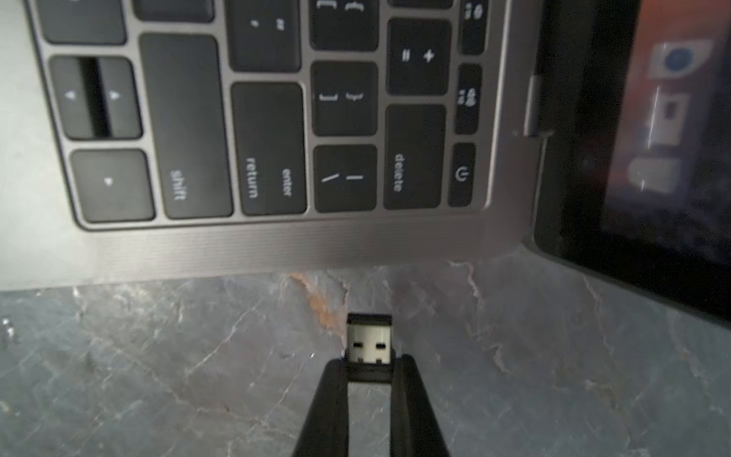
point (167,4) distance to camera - 6.8 centimeters.
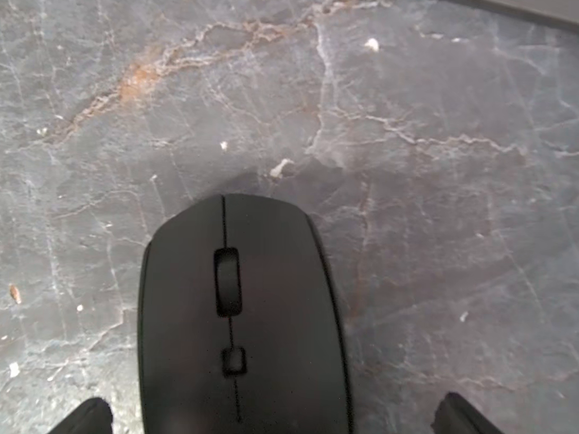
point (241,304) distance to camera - 9.1 centimeters.
